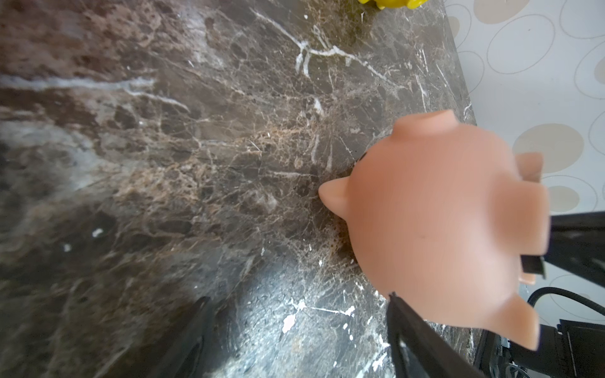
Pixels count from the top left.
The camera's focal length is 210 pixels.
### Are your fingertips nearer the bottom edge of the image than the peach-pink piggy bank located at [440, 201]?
Yes.

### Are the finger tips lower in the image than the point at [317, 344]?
No.

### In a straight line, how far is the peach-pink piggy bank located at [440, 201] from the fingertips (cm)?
Roughly 8.0 cm.

